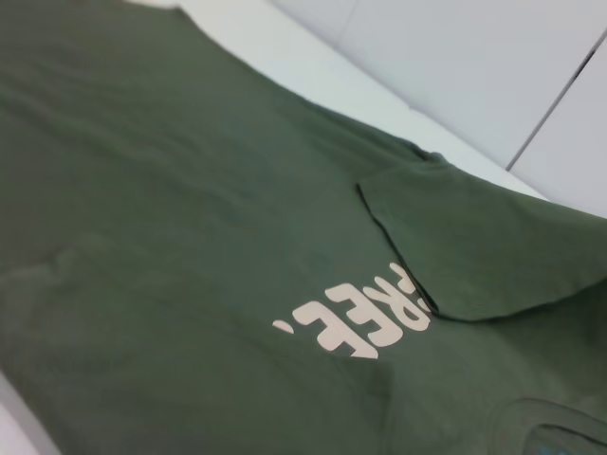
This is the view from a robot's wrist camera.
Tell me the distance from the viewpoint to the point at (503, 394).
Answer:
37.3 cm
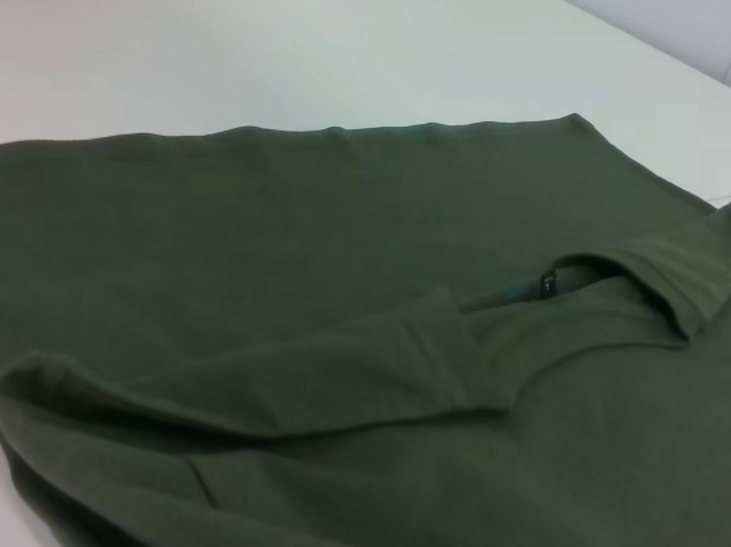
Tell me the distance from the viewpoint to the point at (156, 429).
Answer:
29.4 cm
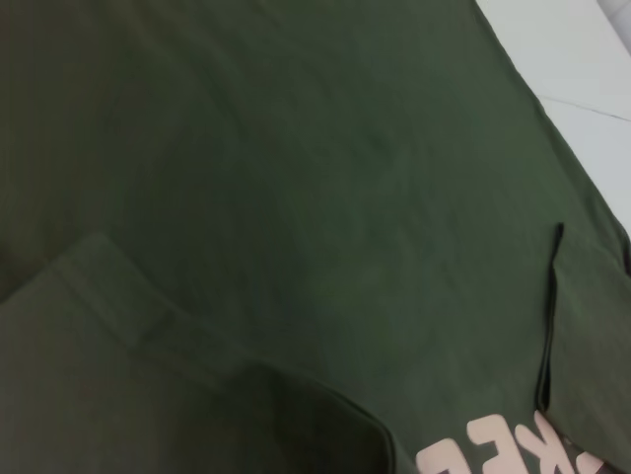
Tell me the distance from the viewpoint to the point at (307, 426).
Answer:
25.7 cm
